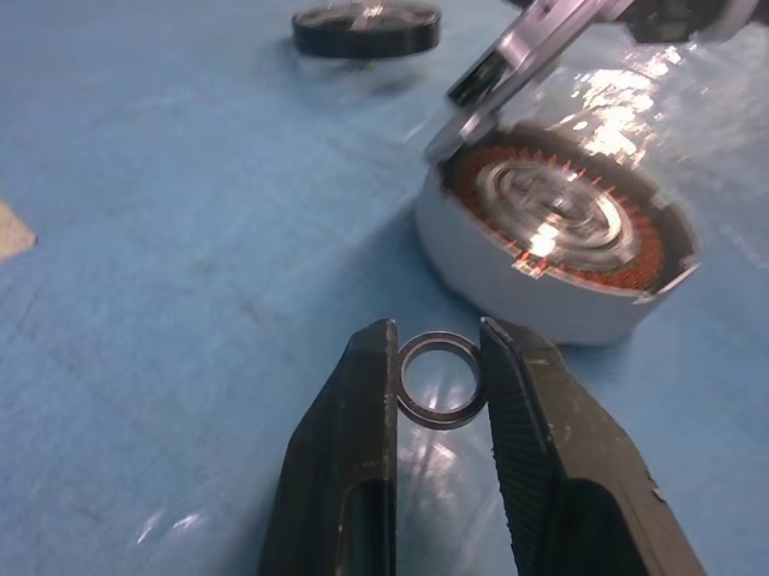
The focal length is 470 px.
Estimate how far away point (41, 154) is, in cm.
16.2
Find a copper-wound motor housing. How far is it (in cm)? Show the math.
Location: (561, 243)
Endpoints: (427, 180), (669, 291)
Apparent span = √((669 − 427)² + (291 − 180)²) = 266 px
Actual span ≈ 7.5 cm
Depth = focal length × actual span / apparent span = 470 × 7.5 / 266 = 13.3 cm
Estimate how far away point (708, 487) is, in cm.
12.4
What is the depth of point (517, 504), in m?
0.07
